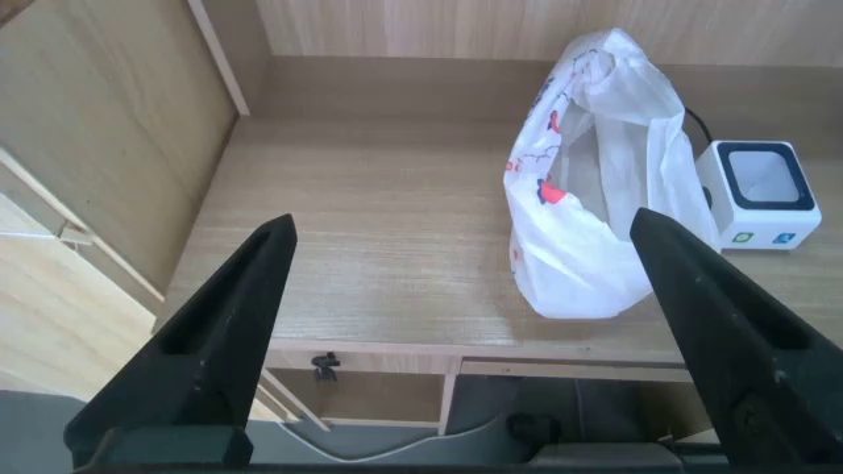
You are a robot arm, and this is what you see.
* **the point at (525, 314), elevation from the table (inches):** 0
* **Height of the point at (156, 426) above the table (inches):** 14
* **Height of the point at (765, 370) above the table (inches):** 14
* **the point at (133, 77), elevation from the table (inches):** 6
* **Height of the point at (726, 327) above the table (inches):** 13
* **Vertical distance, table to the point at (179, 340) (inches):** 13
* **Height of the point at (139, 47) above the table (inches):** 6
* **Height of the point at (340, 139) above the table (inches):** 0
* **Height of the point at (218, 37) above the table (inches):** 5
